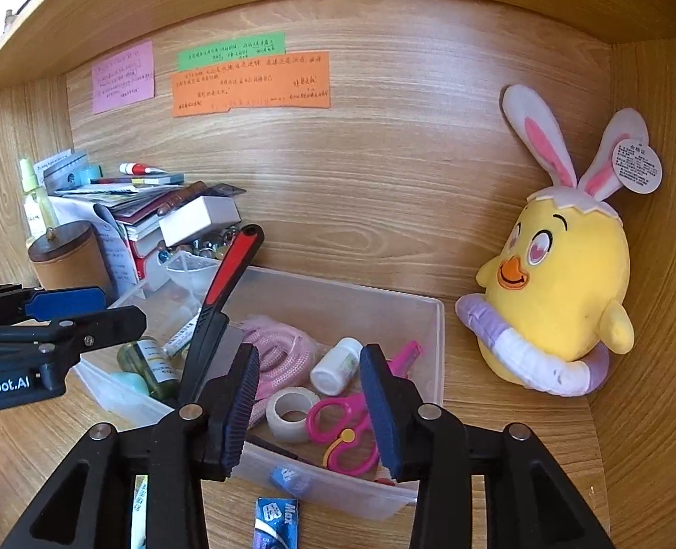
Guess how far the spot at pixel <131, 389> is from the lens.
Approximately 14.8 cm.
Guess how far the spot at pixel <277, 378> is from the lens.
Approximately 23.3 cm.
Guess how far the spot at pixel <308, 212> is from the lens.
Approximately 36.2 cm.
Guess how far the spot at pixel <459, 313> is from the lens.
Approximately 26.8 cm.
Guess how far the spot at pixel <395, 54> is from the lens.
Approximately 25.0 cm.
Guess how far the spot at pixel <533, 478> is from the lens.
Approximately 5.2 cm.
